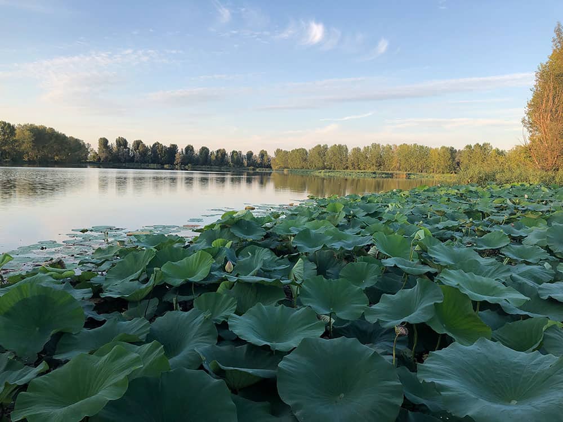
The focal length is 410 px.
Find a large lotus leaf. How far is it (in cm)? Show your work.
Position in the image: (276, 326)
Edge pixels: (228, 326), (324, 327)
Apparent size = sqrt((324 - 228)**2 + (327 - 326)**2) = 96 px
Real size ~ 47.0 cm
Distance from the camera = focal length * real size / apparent size = 410 * 47.0 / 96 = 200.7 cm
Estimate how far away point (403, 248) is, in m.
2.14
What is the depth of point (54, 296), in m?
2.01
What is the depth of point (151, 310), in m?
2.07
